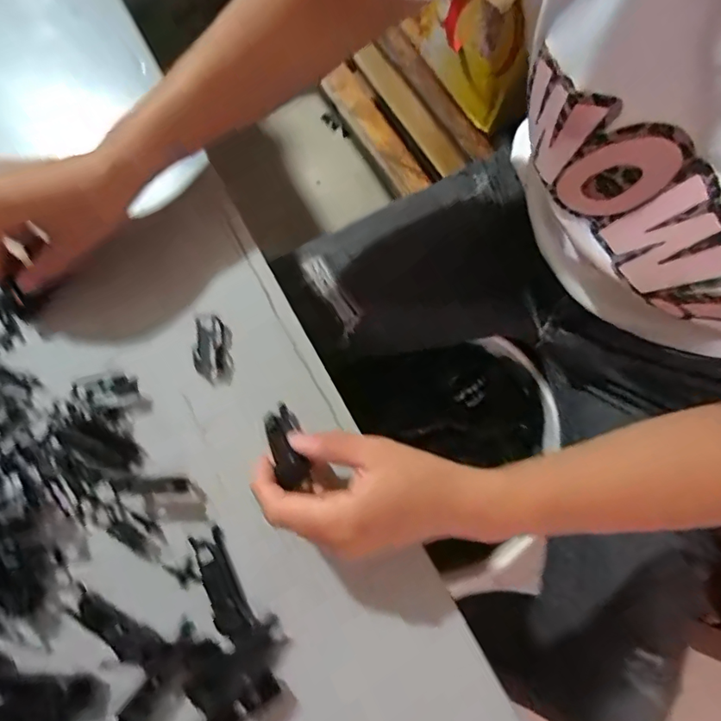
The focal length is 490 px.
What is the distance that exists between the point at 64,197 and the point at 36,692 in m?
0.320

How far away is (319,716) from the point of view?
1.193 feet

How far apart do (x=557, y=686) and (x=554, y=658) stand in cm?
2.1

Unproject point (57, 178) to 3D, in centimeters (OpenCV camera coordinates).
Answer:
(-20.5, -12.3, 33.0)

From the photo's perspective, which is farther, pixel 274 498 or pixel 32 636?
pixel 32 636

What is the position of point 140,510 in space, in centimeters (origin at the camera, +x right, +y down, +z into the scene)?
(-14.8, 10.1, 32.8)

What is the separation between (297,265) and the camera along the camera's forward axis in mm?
492

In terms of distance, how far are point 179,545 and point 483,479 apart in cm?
20.2

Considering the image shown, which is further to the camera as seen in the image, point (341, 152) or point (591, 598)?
point (341, 152)

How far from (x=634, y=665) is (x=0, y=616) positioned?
47.7 cm

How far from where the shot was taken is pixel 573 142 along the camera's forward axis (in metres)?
0.265

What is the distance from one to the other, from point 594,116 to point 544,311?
0.231 meters

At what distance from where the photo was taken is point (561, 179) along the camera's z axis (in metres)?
0.293

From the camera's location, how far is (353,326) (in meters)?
0.482

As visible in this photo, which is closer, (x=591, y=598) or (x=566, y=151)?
(x=566, y=151)

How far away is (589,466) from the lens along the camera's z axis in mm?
296

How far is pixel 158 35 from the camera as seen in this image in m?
1.057

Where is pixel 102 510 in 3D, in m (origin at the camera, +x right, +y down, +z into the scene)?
(-0.169, 0.098, 0.319)

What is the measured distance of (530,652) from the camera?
44.8cm

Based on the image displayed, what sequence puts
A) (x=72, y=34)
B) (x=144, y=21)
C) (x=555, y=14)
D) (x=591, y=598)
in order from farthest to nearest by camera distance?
(x=144, y=21)
(x=72, y=34)
(x=591, y=598)
(x=555, y=14)

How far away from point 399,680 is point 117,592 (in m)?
0.220

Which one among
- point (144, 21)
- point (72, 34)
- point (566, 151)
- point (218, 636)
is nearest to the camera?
point (566, 151)

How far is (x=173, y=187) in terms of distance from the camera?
0.372m
